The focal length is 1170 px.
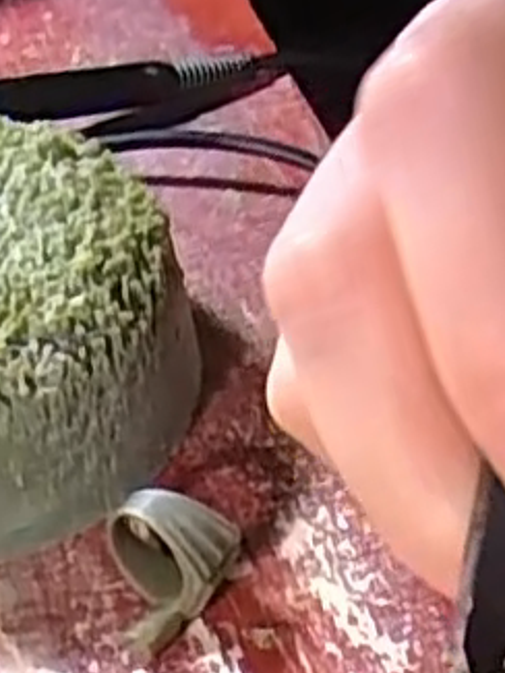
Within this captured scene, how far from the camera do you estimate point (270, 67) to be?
1.248 ft

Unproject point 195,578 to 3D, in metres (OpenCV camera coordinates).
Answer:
(-0.011, 0.047, 0.224)

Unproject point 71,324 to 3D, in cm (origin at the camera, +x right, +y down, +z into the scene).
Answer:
(-3.7, -0.2, 23.7)

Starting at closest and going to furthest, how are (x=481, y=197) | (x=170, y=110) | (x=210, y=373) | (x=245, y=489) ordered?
(x=481, y=197)
(x=245, y=489)
(x=210, y=373)
(x=170, y=110)

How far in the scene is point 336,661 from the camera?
229 millimetres

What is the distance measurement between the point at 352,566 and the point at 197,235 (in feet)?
0.386

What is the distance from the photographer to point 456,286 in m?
0.105

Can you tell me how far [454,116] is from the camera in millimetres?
104

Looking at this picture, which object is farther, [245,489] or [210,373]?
[210,373]

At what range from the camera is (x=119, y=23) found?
1.333ft

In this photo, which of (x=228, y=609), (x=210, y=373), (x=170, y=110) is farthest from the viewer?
(x=170, y=110)

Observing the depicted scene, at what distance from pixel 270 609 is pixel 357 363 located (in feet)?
0.437

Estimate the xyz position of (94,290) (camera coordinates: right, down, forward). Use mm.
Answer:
(-33, -9, 243)

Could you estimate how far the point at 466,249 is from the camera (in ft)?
0.342

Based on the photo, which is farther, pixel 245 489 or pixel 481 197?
pixel 245 489

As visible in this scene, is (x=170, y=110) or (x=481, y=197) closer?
(x=481, y=197)

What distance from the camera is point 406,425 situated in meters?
0.116

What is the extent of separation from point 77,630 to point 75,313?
0.065 m

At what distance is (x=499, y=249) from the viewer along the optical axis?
0.103m

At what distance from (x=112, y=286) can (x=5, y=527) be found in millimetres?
55

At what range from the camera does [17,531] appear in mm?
241

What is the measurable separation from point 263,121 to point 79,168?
0.357ft

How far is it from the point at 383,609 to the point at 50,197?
11.6cm
